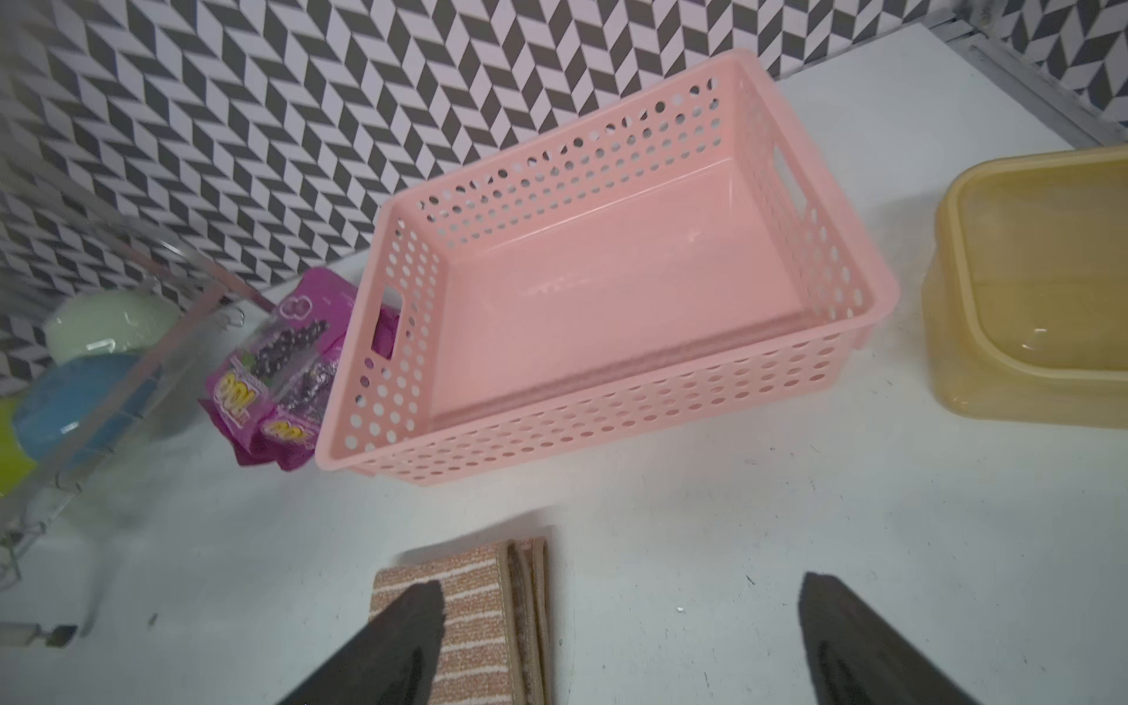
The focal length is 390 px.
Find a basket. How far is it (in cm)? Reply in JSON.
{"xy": [636, 277], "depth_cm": 33.0}
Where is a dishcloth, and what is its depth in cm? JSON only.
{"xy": [495, 588], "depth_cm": 23.2}
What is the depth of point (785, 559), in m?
0.211
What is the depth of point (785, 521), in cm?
21.9
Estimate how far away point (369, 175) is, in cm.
47.3
